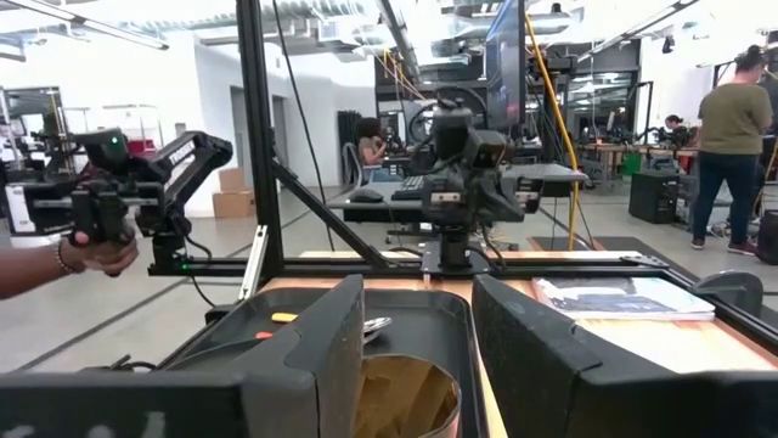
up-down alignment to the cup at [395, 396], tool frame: 156 millimetres down
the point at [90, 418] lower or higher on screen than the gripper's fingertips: lower
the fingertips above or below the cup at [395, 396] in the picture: above
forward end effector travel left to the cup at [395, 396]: 120 millimetres
